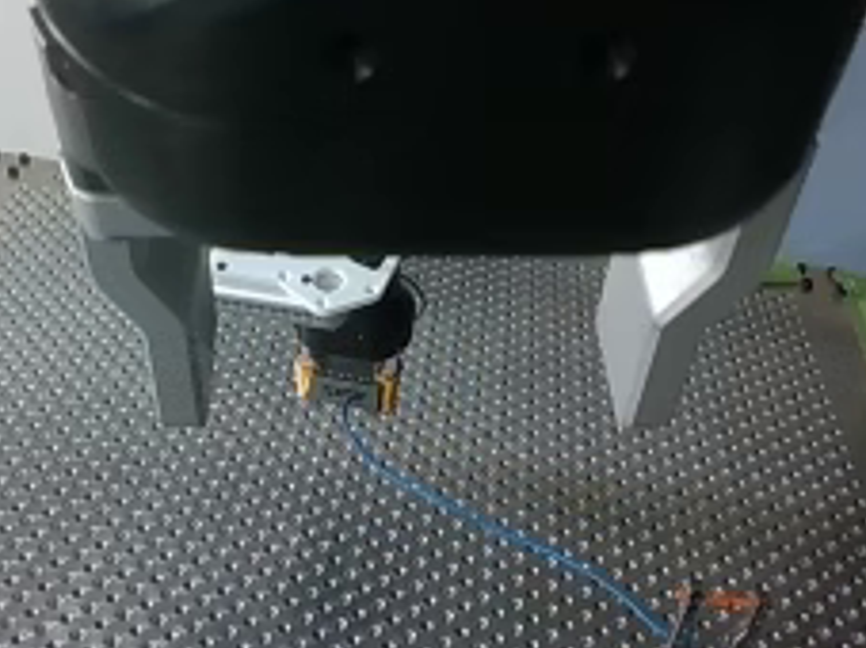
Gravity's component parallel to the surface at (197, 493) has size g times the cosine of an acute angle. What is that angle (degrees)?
90
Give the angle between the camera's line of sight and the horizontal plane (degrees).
32
